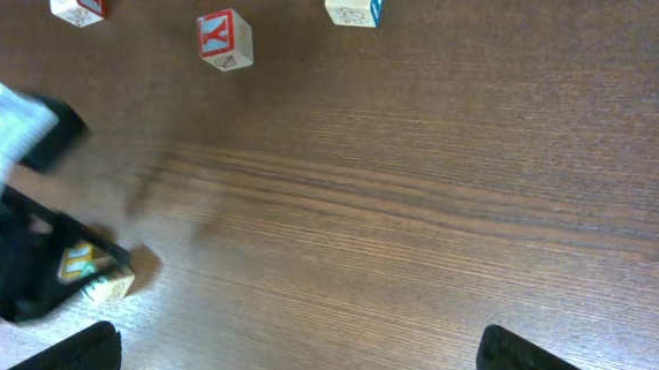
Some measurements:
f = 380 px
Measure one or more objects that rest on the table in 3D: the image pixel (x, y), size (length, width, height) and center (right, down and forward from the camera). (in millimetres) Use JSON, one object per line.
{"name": "wooden alphabet block", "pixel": [225, 39], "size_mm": [35, 34, 31], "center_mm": [-77, -108, 289]}

